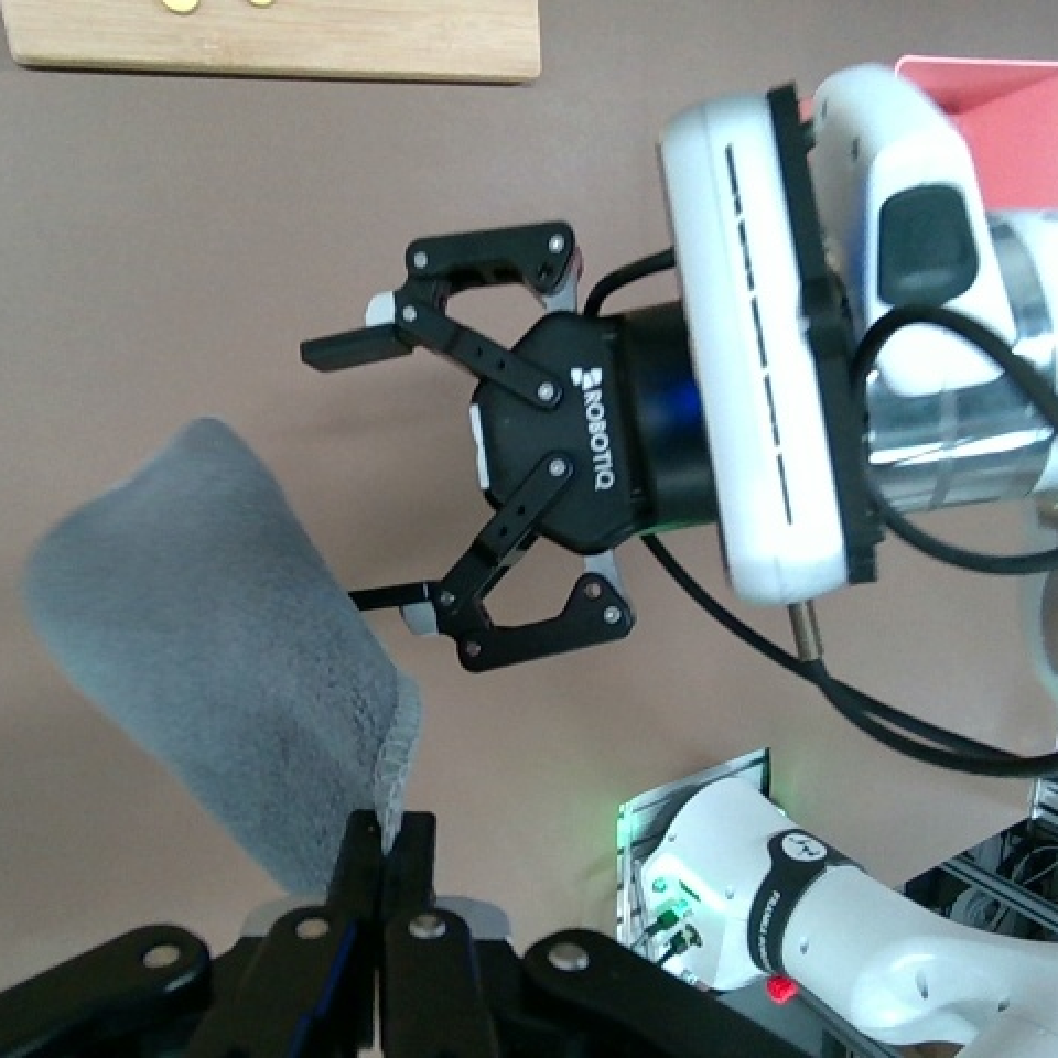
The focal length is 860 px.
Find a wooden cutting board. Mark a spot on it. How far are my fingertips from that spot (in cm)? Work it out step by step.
Where the fingertips would meet: at (389, 861), depth ≈ 16.4 cm
Wooden cutting board: at (287, 38), depth ≈ 51.8 cm
Ahead = object depth - fingertip depth = 51.8 - 16.4 = 35.4 cm
Right of the fingertips ≈ -8.5 cm
Down from the fingertips ≈ -36.8 cm
Total distance = sqrt(ahead^2 + right^2 + down^2) = sqrt(35.4^2 + (-8.5)^2 + (-36.8)^2) = 51.8 cm
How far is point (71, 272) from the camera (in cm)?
50.0
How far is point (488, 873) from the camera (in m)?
0.762
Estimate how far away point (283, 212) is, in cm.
55.0
